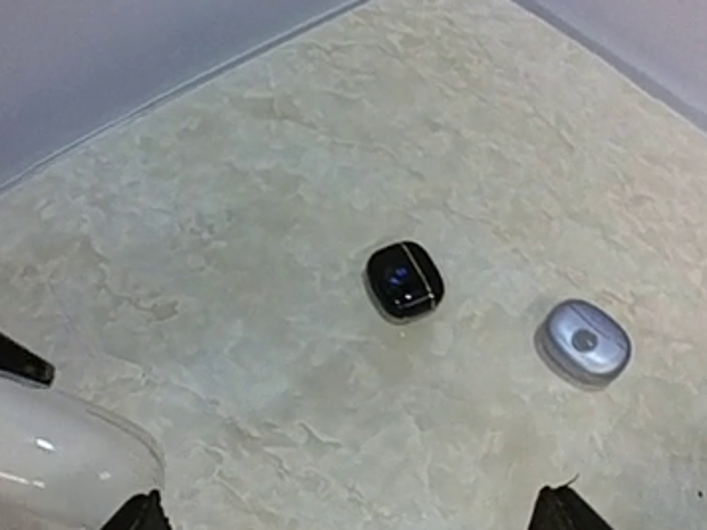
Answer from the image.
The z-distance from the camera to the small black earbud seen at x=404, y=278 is 17.7 inches.
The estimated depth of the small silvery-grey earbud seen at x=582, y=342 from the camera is 16.5 inches.
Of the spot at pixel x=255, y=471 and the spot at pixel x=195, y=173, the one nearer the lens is the spot at pixel x=255, y=471.
